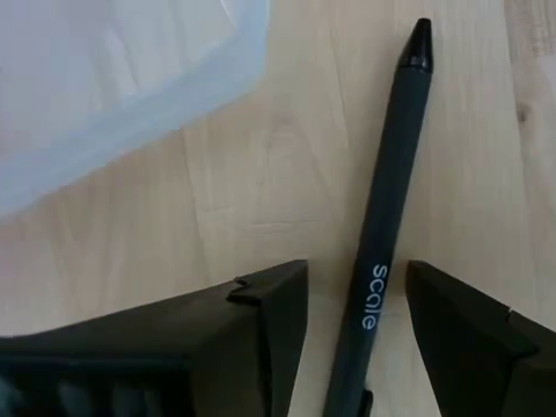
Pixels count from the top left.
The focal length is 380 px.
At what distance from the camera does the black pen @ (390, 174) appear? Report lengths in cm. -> 9.2 centimetres
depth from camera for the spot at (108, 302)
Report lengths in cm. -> 11.1 centimetres
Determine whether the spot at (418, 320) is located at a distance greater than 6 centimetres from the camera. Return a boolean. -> True
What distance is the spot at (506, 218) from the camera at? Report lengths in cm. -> 9.3 centimetres
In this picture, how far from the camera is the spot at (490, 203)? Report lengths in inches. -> 3.7 inches
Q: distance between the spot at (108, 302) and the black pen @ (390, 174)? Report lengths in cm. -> 8.6 centimetres
